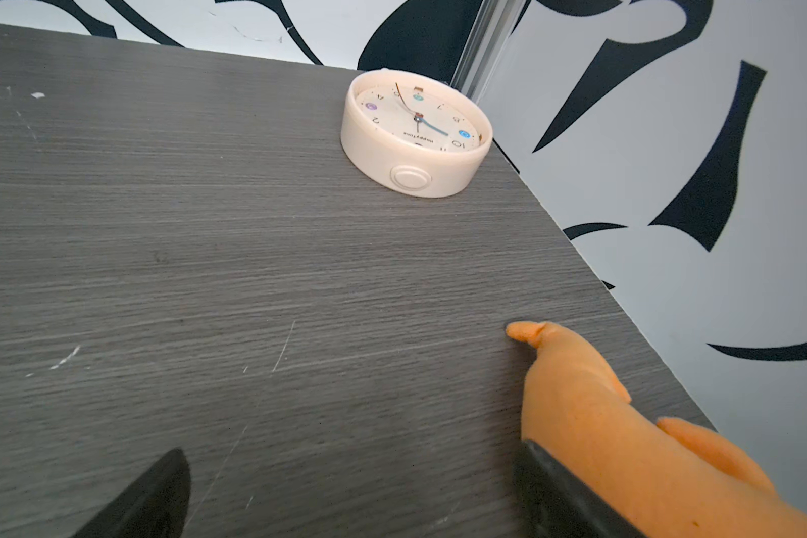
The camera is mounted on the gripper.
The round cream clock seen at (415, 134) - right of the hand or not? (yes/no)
yes
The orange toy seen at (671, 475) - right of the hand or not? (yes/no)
yes
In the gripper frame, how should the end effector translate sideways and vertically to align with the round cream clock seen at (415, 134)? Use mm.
right: 39 millimetres / up: 51 millimetres
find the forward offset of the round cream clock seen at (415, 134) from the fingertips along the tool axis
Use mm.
222 millimetres
